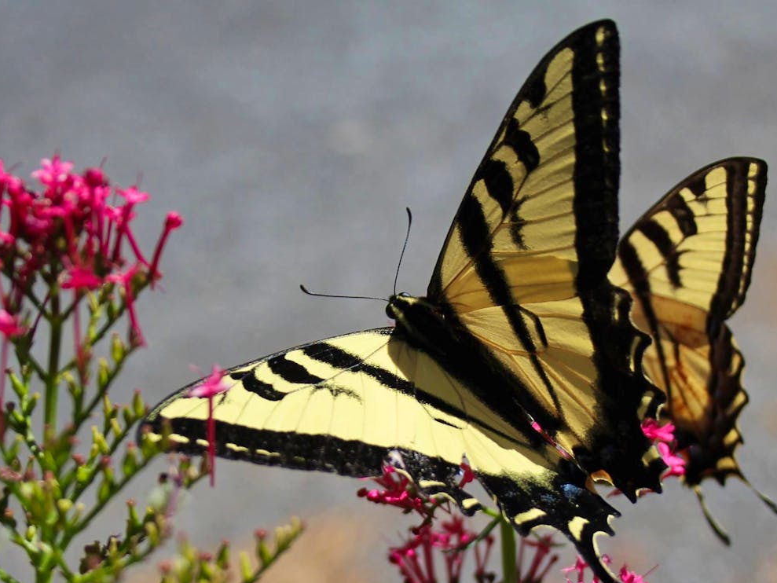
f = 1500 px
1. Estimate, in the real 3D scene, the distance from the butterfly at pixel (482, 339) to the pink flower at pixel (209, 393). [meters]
0.074 meters.
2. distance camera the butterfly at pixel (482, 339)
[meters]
0.246 meters.
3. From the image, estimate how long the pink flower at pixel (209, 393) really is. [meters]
0.015 meters.
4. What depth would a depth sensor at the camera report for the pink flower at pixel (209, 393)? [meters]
0.182 meters.
